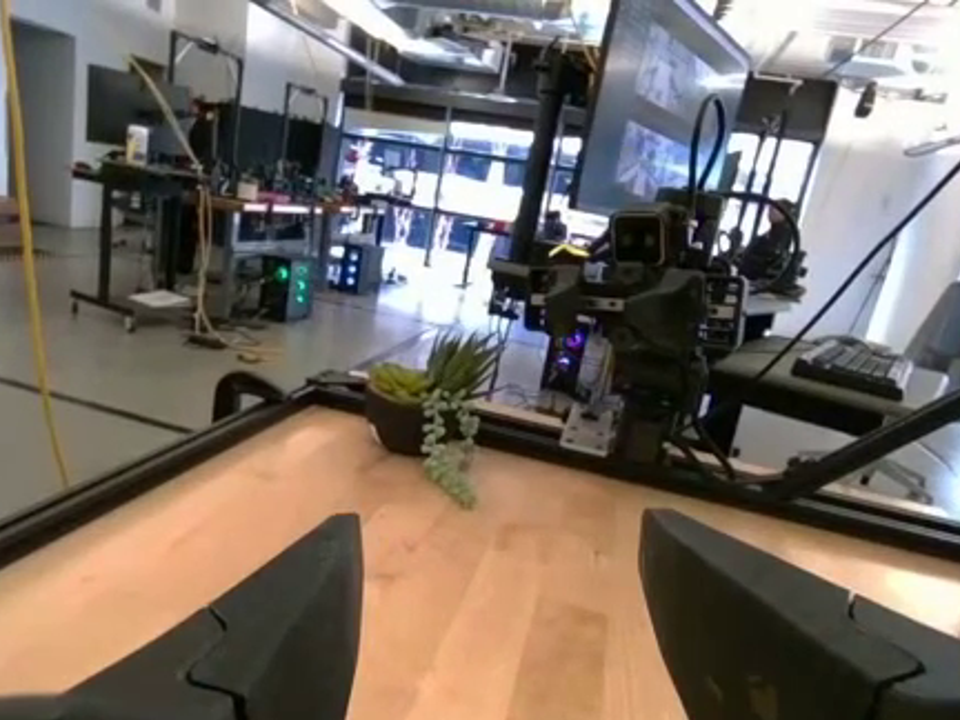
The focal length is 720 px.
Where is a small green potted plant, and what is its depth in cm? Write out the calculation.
Location: (421, 418)
Opposite edges: (366, 400), (476, 420)
Size in pixels = sqrt((476 - 366)^2 + (420 - 400)^2) = 112 px
Real size ≈ 10.7 cm
Distance from the camera = focal length * real size / size in pixels = 720 * 10.7 / 112 = 68.8 cm
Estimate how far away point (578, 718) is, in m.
0.374
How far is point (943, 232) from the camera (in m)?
4.546
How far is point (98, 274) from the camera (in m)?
4.462
